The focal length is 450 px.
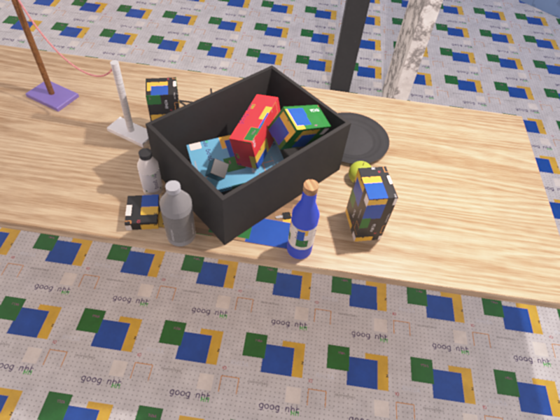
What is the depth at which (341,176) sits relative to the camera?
1.249 metres

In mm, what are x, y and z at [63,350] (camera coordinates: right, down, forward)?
(-749, 485, 1572)

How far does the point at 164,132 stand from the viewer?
112.5cm

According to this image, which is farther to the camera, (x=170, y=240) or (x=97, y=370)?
(x=97, y=370)

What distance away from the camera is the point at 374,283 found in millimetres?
1824

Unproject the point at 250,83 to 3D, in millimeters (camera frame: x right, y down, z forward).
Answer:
(-79, -342, 1232)

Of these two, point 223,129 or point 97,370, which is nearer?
point 223,129

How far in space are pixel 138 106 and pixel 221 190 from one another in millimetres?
460

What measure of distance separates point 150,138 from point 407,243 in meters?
0.680

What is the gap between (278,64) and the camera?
2699 millimetres

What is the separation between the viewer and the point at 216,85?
1459 millimetres

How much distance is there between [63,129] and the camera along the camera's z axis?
1285mm

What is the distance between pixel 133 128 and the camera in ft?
4.180

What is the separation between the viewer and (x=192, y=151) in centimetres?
116.9

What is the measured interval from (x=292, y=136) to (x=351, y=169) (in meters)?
0.224

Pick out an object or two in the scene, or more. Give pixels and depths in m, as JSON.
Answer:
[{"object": "bottle", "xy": [149, 172], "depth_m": 1.092}, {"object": "box", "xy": [255, 131], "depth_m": 1.076}]

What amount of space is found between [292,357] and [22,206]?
39.17 inches
